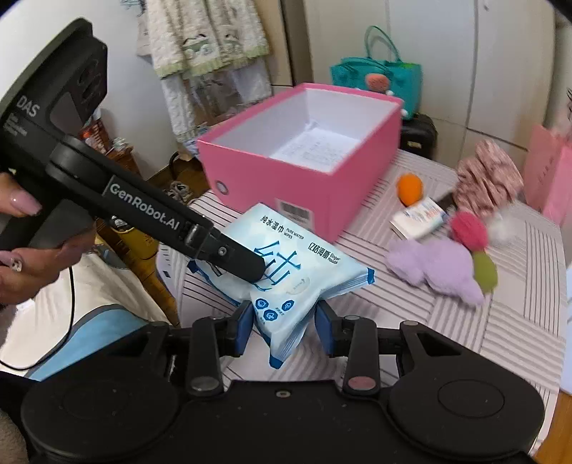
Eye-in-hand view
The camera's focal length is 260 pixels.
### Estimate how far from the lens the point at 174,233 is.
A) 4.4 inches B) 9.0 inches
A)

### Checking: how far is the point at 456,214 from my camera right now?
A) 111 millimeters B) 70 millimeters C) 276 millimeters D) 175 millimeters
C)

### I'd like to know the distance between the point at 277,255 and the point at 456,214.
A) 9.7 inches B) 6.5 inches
A)

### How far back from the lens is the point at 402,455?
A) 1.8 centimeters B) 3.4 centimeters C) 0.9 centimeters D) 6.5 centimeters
B)

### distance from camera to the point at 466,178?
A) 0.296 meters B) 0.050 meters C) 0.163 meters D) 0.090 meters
A)

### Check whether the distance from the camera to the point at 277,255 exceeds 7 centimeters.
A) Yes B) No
A)

